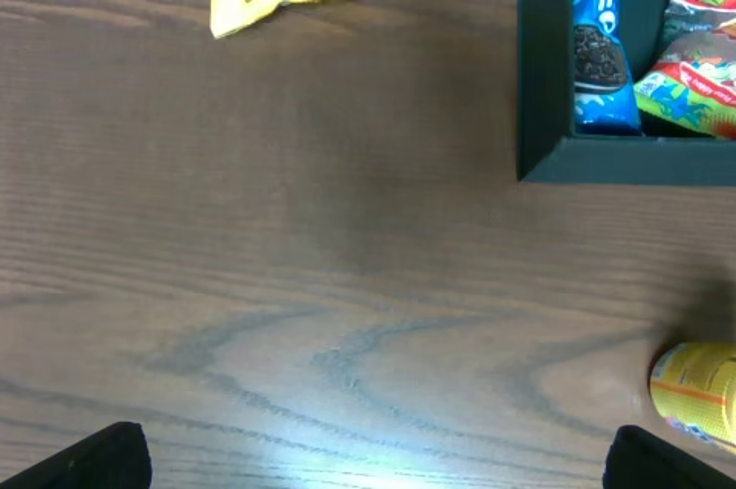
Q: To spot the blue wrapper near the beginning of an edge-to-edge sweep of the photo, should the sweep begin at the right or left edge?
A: right
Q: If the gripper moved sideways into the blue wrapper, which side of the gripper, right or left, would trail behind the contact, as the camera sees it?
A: left
